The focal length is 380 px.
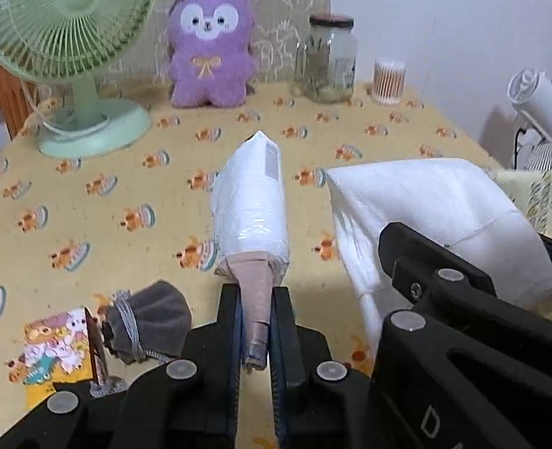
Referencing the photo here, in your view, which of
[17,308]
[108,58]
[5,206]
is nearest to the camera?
[17,308]

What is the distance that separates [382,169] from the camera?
0.448 feet

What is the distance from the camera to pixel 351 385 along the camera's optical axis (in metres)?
0.072

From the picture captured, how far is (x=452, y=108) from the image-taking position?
0.794 meters

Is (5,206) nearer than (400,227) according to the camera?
No

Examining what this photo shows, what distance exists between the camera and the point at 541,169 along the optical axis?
0.692 metres

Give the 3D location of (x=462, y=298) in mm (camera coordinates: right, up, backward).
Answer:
(41, -17, -77)

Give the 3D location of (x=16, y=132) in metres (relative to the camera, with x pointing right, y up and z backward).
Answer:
(-0.493, 0.169, -0.592)

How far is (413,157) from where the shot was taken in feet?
1.536

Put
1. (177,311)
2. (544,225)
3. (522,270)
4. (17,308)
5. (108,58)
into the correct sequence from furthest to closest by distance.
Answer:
(108,58)
(544,225)
(17,308)
(177,311)
(522,270)

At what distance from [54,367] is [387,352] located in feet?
0.694

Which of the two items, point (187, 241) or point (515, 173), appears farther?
point (187, 241)

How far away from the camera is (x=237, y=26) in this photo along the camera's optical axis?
53.4 cm

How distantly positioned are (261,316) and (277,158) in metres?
0.065

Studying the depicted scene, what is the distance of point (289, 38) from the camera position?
2.111ft

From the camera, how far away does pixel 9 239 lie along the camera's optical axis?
0.317m

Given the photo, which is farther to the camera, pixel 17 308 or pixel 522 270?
pixel 17 308

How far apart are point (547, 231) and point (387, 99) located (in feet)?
1.355

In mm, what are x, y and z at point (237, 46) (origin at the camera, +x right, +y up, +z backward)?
(-57, 274, -546)

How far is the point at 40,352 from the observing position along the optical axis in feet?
0.661

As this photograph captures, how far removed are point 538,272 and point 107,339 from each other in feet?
0.751

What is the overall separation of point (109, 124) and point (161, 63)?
209 millimetres

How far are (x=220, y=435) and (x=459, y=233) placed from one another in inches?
3.77
